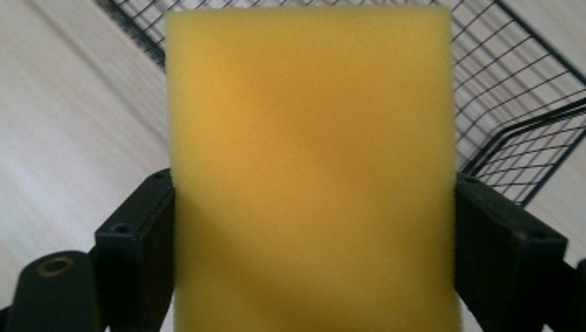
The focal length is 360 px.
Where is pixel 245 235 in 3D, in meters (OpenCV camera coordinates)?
(-0.011, 0.015, 0.080)

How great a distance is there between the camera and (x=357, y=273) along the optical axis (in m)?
0.082

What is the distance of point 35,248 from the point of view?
0.216m

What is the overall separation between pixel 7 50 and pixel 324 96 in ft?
0.850

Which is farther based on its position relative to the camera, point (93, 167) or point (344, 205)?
point (93, 167)

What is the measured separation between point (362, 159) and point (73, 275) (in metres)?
0.061

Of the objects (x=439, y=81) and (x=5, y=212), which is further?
(x=5, y=212)

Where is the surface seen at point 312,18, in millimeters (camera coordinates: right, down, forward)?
(4, -33, 79)

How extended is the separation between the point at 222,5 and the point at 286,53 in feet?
0.651

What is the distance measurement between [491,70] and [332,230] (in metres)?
0.241

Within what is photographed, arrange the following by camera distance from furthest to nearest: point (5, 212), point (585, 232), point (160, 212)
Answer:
1. point (585, 232)
2. point (5, 212)
3. point (160, 212)

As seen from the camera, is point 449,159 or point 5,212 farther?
point 5,212

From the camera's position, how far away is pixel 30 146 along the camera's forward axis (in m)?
0.224

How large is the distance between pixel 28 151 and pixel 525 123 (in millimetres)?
321

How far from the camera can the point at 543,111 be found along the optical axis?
265mm

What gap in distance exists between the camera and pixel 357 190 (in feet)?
0.268

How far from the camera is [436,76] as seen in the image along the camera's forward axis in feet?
0.275

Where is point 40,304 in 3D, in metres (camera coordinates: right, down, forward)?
(-0.039, 0.021, 0.052)

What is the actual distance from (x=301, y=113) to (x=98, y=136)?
0.650ft

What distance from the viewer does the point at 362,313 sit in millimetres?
83

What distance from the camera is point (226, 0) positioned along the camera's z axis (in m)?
0.251

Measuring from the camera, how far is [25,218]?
0.713 feet

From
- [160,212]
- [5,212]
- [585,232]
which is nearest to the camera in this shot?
[160,212]
